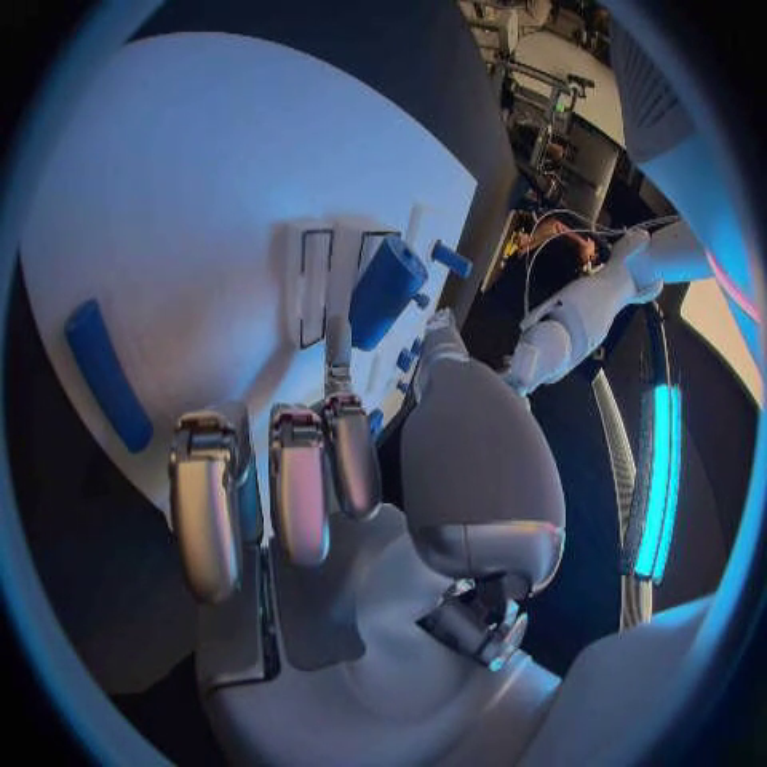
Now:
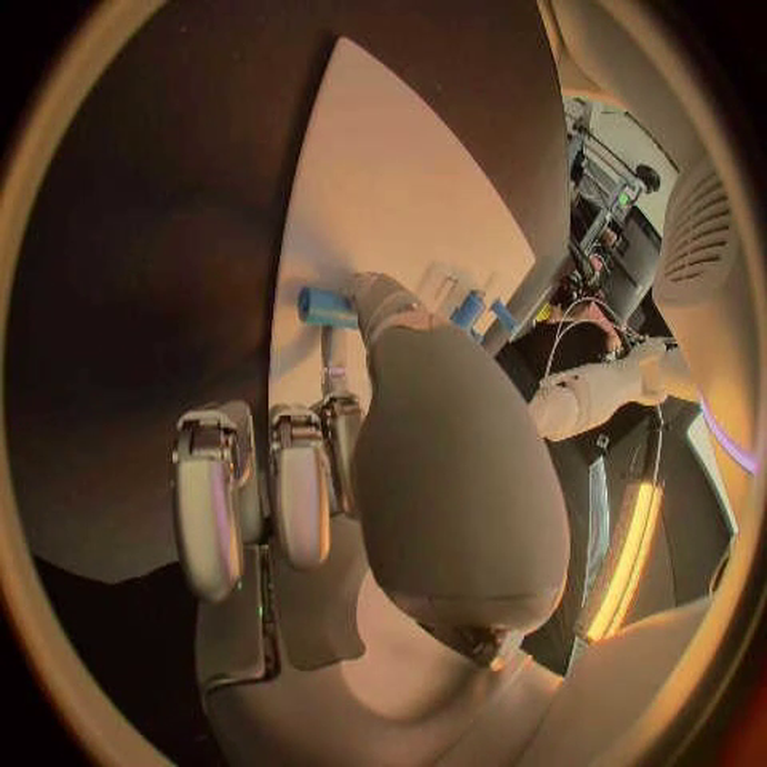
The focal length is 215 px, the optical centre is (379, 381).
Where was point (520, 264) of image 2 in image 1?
[457, 191]
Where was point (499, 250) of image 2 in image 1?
[413, 173]
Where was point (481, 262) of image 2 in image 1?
[388, 197]
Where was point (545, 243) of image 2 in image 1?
[485, 160]
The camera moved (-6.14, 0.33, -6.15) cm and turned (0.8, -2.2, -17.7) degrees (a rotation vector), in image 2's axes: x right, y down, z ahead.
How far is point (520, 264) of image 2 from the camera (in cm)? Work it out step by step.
Match in image 1: (457, 191)
Lens distortion: too large to triangulate
Depth ≈ 26.0 cm
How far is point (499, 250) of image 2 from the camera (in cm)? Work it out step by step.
Match in image 1: (413, 173)
Lens distortion: too large to triangulate
Depth ≈ 19.5 cm
